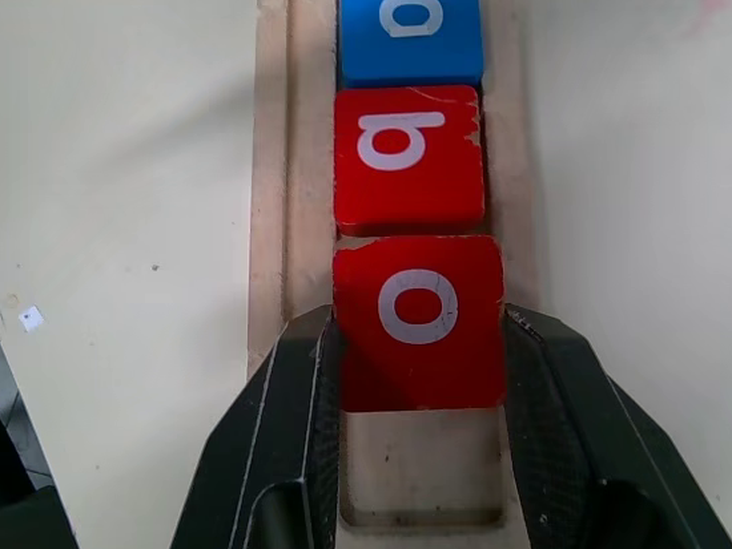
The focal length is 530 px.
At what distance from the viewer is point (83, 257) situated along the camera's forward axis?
143 mm

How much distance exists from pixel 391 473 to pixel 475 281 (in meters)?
0.047

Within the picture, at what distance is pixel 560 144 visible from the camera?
136 mm

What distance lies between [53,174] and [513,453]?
140mm

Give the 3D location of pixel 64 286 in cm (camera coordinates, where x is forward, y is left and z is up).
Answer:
(14.2, 8.1, -0.3)

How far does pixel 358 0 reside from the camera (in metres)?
0.120

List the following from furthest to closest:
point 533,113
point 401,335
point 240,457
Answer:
point 533,113 → point 401,335 → point 240,457

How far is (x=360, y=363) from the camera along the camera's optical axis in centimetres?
9.5

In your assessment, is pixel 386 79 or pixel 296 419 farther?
pixel 386 79

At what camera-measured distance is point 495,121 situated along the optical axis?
4.97 inches

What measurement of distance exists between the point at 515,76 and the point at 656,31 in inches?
1.89

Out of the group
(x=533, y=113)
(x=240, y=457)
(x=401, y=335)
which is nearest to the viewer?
(x=240, y=457)

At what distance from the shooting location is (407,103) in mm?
116

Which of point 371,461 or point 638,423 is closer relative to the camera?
point 638,423

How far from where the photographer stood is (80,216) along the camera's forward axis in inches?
5.72

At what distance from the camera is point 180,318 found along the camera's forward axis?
0.449 ft

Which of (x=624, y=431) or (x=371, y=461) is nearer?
(x=624, y=431)

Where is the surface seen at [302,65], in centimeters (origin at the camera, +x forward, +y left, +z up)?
(13.3, 1.6, 5.3)

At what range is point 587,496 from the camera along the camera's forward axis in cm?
6.0

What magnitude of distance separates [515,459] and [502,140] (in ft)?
0.245

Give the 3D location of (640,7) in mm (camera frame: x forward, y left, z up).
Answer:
(144, -76, 74)

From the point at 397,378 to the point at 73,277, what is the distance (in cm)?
9.9
